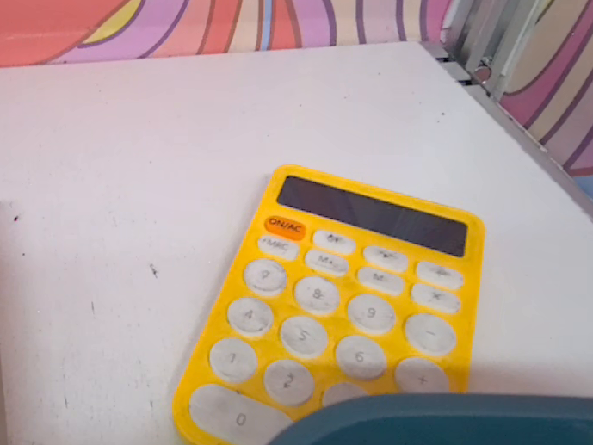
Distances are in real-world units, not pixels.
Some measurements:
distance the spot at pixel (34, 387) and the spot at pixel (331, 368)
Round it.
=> About 11 centimeters
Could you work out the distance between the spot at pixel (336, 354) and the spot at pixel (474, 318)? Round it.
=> About 5 centimeters
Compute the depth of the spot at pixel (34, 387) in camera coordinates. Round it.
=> About 19 centimeters
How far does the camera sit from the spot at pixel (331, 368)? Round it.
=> About 21 centimeters
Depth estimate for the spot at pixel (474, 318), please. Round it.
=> About 24 centimeters
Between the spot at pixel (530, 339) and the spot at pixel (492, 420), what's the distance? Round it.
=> About 12 centimeters
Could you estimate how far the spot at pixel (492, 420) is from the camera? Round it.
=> About 15 centimeters
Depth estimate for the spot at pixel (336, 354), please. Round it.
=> About 22 centimeters
